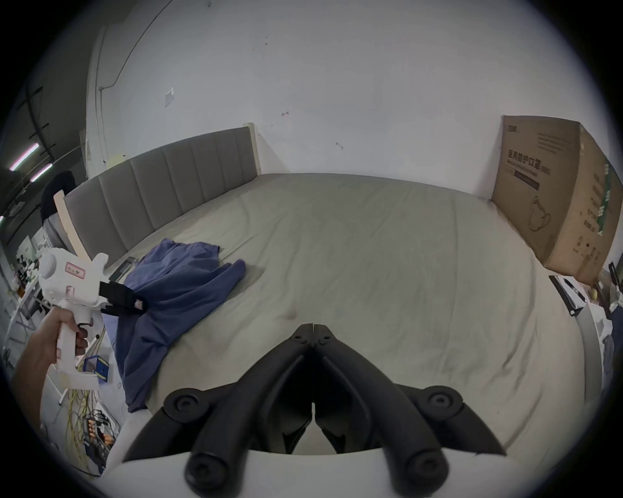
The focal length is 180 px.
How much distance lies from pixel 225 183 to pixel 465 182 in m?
1.344

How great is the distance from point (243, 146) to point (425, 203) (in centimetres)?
106.6

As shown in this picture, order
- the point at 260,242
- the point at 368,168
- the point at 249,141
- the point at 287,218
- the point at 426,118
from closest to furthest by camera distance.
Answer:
the point at 260,242 < the point at 287,218 < the point at 426,118 < the point at 368,168 < the point at 249,141

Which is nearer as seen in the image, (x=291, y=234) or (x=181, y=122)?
(x=291, y=234)

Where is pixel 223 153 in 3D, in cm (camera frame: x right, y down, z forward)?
(-49.6, -54.3, 88.2)

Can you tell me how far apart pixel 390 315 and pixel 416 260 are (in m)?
0.163

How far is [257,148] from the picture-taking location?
112.8 cm

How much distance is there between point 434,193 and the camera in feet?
2.292

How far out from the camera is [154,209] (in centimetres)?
60.4

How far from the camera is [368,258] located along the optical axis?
0.375 m

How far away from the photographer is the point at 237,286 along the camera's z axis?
0.338 metres

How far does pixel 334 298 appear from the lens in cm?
30.0

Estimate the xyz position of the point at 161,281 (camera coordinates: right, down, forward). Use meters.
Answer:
(-0.284, 0.061, 0.273)

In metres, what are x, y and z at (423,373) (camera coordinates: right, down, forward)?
(0.147, 0.162, 0.176)

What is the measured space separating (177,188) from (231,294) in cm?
70.5

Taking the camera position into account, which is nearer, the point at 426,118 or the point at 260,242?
the point at 260,242

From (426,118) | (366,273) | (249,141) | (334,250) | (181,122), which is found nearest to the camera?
(366,273)

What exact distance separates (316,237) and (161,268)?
0.430 meters

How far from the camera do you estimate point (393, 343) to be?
0.222 metres

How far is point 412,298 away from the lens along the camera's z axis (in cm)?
27.9

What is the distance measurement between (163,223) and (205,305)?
640 millimetres

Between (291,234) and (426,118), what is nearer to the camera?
(291,234)

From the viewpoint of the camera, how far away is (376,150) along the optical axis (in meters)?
0.859
